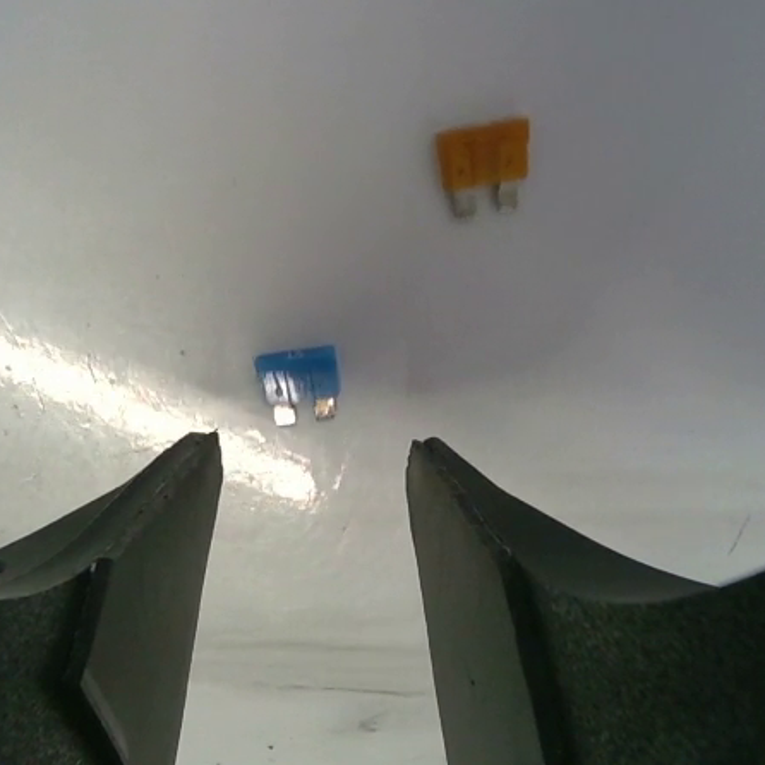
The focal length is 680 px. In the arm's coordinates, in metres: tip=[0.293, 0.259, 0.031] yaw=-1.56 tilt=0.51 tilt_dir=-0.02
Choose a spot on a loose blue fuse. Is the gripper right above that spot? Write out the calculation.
Loose blue fuse: at (297, 376)
Spot straight below the gripper: (302, 409)
Offset right in the picture ~ -0.001 m
Offset up in the picture ~ 0.010 m
Picture right, in the arm's axes = (cos(yaw), sin(yaw)) = (cos(-1.56), sin(-1.56)) = (0.011, -1.000)
Picture up, in the arm's axes = (-sin(yaw), cos(yaw)) = (1.000, 0.011)
Move = offset right * picture right + offset up * picture up = -0.001 * (0.011, -1.000) + 0.010 * (1.000, 0.011) = (0.010, 0.001) m
New position = tip + move = (0.293, 0.259) + (0.010, 0.001) = (0.303, 0.260) m
Distance to move = sqrt(0.010**2 + 0.001**2) = 0.010 m
Lined up (within 0.02 m)? 0.010 < 0.02, so yes
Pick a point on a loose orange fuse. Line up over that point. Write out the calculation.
Loose orange fuse: at (482, 158)
Spot straight below the gripper: (302, 409)
Offset right in the picture ~ 0.040 m
Offset up in the picture ~ 0.061 m
Picture right, in the arm's axes = (cos(yaw), sin(yaw)) = (cos(-1.56), sin(-1.56)) = (0.011, -1.000)
Picture up, in the arm's axes = (-sin(yaw), cos(yaw)) = (1.000, 0.011)
Move = offset right * picture right + offset up * picture up = 0.040 * (0.011, -1.000) + 0.061 * (1.000, 0.011) = (0.061, -0.039) m
New position = tip + move = (0.293, 0.259) + (0.061, -0.039) = (0.354, 0.220) m
Distance to move = sqrt(0.061**2 + (-0.039)**2) = 0.072 m
Lined up before the move (within 0.02 m)? 0.072 >= 0.02, so no
